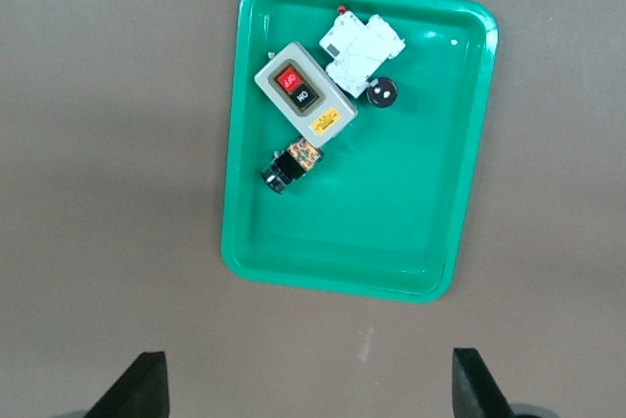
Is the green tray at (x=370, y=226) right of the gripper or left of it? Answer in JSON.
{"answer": "right"}

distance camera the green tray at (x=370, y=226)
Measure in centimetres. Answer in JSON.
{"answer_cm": 56}

